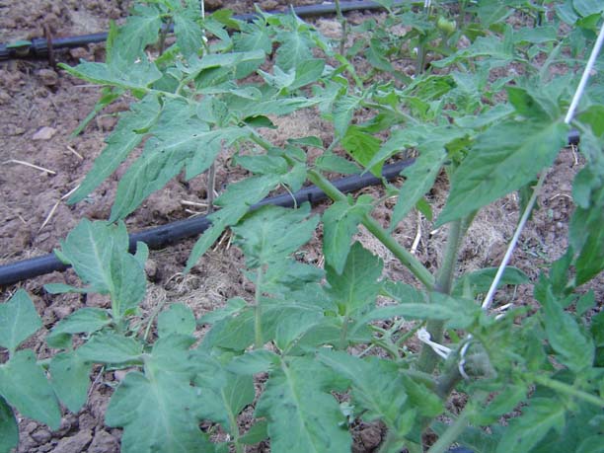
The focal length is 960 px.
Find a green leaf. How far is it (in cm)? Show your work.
Location: (501, 164)
Edge pixels: (437, 220), (561, 122)
Size in pixels = √((561 - 437)² + (220 - 122)²) = 158 px
Actual size ≈ 10.4 cm
Depth = focal length × actual size / size in pixels = 960 × 10.4 / 158 = 63.2 cm
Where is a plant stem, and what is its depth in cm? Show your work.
Location: (441, 288)
Edge pixels: (425, 371), (459, 219)
Size in pixels = √((459 - 425)² + (371 - 219)²) = 156 px
Actual size ≈ 13.3 cm
Depth = focal length × actual size / size in pixels = 960 × 13.3 / 156 = 81.8 cm
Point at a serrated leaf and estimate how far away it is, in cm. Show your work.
Location: (171, 156)
Edge pixels: (110, 217), (241, 127)
Size in pixels = √((241 - 110)² + (217 - 127)²) = 159 px
Actual size ≈ 12.5 cm
Depth = focal length × actual size / size in pixels = 960 × 12.5 / 159 = 75.5 cm
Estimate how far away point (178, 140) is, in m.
0.75
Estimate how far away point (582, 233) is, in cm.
63.6
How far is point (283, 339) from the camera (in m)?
0.73
